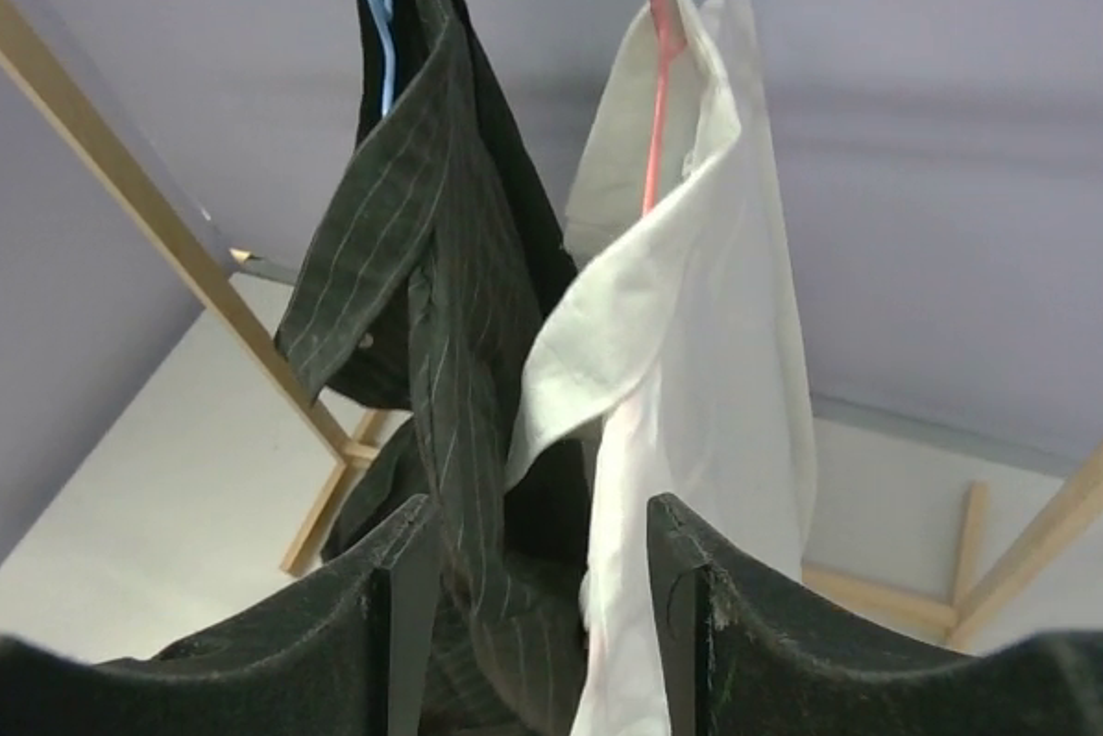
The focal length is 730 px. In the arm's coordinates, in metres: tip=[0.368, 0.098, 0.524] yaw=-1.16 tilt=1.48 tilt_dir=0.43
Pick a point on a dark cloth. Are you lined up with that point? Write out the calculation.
Dark cloth: pixel (435, 272)
Where the gripper would land if it went straight down: (607, 660)
Error right in the picture ~ -0.052 m
Error up in the picture ~ 0.128 m
Picture right, in the arm's axes = (cos(yaw), sin(yaw)) = (cos(-1.16), sin(-1.16)) = (0.399, -0.917)
Picture up, in the arm's axes = (-sin(yaw), cos(yaw)) = (0.917, 0.399)
Move = error right * picture right + error up * picture up = -0.052 * (0.399, -0.917) + 0.128 * (0.917, 0.399) = (0.097, 0.099) m
Goal = tip + move = (0.368, 0.098) + (0.097, 0.099) = (0.465, 0.197) m
Length of the move = sqrt(0.097**2 + 0.099**2) = 0.139 m
Lined up (within 0.02 m)? 0.139 >= 0.02, so no
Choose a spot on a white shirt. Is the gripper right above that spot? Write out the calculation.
White shirt: pixel (673, 341)
Where the gripper would land if it went straight down: (607, 660)
Error right in the picture ~ 0.031 m
Error up in the picture ~ 0.100 m
Picture right, in the arm's axes = (cos(yaw), sin(yaw)) = (cos(-1.16), sin(-1.16)) = (0.399, -0.917)
Picture up, in the arm's axes = (-sin(yaw), cos(yaw)) = (0.917, 0.399)
Move = error right * picture right + error up * picture up = 0.031 * (0.399, -0.917) + 0.100 * (0.917, 0.399) = (0.104, 0.011) m
Goal = tip + move = (0.368, 0.098) + (0.104, 0.011) = (0.472, 0.109) m
Length of the move = sqrt(0.104**2 + 0.011**2) = 0.105 m
Lined up (within 0.02 m)? 0.105 >= 0.02, so no
